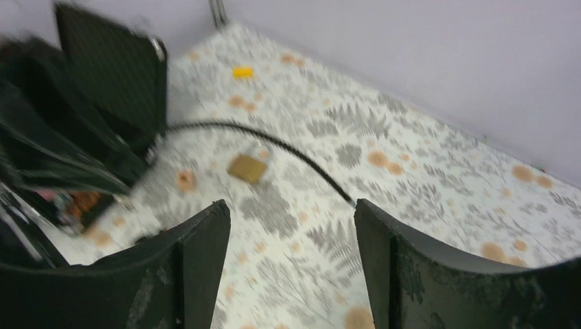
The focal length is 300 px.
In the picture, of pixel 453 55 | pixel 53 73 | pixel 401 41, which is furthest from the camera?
pixel 401 41

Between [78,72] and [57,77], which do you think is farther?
[78,72]

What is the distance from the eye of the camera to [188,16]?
87.2 centimetres

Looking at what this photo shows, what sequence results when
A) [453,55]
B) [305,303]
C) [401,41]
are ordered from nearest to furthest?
[305,303], [453,55], [401,41]

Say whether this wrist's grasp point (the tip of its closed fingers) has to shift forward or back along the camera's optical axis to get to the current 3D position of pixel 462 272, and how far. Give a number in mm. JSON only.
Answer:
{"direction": "back", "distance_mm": 94}

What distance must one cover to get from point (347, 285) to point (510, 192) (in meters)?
0.377

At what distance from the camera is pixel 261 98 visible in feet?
2.374

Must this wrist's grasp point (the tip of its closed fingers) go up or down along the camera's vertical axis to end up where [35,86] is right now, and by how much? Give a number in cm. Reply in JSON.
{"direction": "up", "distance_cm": 7.6}

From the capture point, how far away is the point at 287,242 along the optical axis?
0.525m

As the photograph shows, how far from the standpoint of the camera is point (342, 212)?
0.555 meters

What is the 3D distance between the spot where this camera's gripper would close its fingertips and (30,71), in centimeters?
20.5

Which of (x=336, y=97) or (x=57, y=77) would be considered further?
(x=336, y=97)

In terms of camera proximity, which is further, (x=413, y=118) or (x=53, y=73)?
(x=413, y=118)

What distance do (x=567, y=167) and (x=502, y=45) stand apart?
28.5 centimetres

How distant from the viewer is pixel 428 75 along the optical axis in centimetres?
63.2

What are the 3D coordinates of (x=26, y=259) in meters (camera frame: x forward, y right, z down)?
(0.505, -0.460, 0.158)

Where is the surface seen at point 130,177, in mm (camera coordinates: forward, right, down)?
(259, -143, 8)

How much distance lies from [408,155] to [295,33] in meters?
0.444

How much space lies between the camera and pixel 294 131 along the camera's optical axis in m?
0.663

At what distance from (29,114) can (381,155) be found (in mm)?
562

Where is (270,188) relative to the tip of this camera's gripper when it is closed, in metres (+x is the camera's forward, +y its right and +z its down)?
(0.436, -0.045, 0.022)

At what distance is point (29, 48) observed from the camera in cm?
20.1

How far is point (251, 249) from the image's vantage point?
52.0cm

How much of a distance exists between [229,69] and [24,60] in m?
0.621

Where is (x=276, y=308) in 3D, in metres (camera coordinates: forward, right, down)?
(0.466, -0.027, 0.223)

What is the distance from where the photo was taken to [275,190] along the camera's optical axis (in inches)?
22.94

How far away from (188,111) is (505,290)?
732 mm
